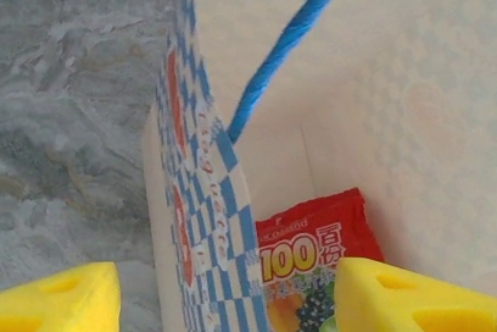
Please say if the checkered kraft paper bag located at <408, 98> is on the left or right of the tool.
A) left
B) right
B

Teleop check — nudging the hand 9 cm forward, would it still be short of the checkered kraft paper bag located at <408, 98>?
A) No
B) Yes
B

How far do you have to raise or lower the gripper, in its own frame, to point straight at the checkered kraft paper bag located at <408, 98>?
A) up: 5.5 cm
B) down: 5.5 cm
B

